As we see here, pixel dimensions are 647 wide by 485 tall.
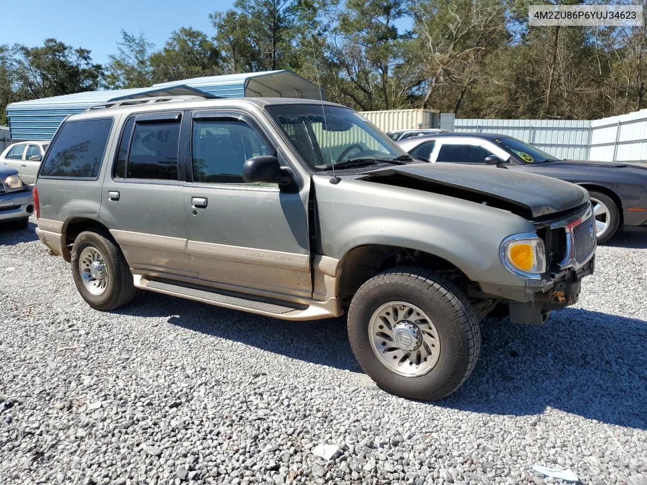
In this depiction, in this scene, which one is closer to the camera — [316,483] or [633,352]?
[316,483]

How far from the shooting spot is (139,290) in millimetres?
5531

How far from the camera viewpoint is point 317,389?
347 centimetres

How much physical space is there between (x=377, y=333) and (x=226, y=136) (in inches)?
77.6

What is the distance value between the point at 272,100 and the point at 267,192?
0.90 metres

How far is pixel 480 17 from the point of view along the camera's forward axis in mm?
31547

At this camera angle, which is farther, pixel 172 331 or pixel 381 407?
pixel 172 331

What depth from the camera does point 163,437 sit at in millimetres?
2949

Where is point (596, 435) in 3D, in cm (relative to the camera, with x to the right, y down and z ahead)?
(159, 112, 290)

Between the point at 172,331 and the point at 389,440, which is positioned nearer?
the point at 389,440

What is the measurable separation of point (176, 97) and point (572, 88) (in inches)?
1150

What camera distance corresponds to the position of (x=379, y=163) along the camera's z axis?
4016 mm

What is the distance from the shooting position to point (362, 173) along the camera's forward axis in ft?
11.9

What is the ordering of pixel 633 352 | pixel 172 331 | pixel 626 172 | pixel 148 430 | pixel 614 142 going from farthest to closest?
pixel 614 142 > pixel 626 172 > pixel 172 331 > pixel 633 352 > pixel 148 430

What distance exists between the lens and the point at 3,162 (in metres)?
13.4

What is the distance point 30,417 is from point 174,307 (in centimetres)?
211

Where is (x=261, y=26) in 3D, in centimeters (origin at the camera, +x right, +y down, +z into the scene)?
(-551, -1921, 4438)

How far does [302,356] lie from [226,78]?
18.2 m

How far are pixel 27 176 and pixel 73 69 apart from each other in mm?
37307

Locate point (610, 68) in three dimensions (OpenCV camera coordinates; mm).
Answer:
(15592, -9421, 27078)

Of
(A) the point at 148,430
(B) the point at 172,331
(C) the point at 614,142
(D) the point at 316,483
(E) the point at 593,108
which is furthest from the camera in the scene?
(E) the point at 593,108

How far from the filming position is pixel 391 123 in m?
21.2

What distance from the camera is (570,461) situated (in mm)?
2686
